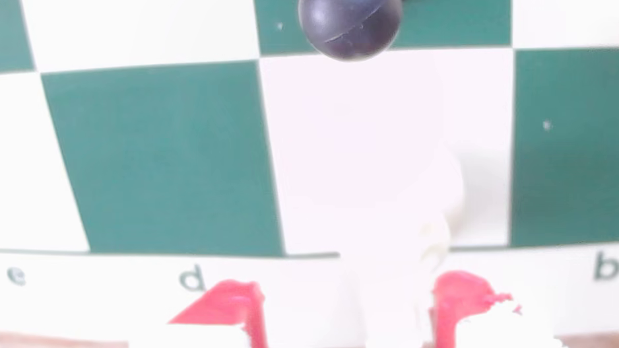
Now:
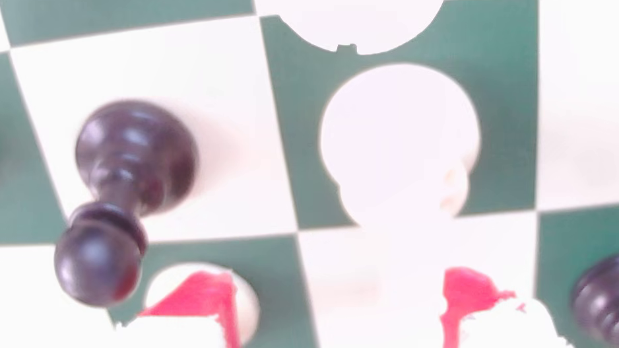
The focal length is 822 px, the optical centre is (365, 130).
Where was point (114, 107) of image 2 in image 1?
out of view
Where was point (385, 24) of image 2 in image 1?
out of view
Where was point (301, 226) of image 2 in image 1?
out of view
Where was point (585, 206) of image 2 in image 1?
out of view
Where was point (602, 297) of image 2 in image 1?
out of view
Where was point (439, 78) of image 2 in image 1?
out of view
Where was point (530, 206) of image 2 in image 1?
out of view
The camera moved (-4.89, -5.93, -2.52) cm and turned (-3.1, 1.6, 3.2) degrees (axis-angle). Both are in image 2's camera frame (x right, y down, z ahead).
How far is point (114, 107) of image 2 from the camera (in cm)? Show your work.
Match in image 1: out of view, so can't triangulate
Depth ~ 10.9 cm
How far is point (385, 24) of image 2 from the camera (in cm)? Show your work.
Match in image 1: out of view, so can't triangulate
Depth ~ 7.1 cm
